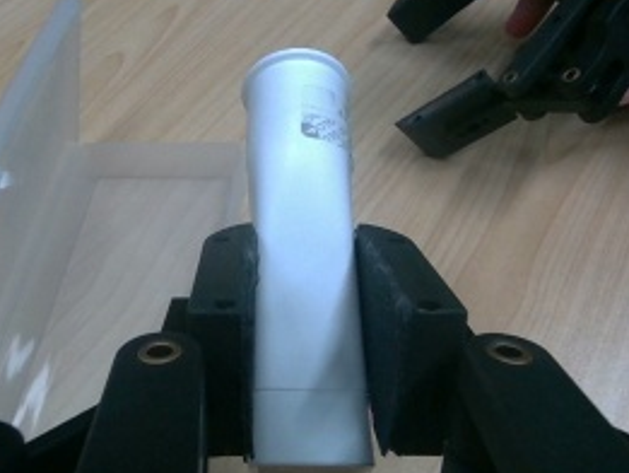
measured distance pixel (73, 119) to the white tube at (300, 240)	14.0 cm
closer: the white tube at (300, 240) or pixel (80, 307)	The white tube at (300, 240)
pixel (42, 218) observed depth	19.4 cm
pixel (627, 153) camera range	23.2 cm
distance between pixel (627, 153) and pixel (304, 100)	17.2 cm
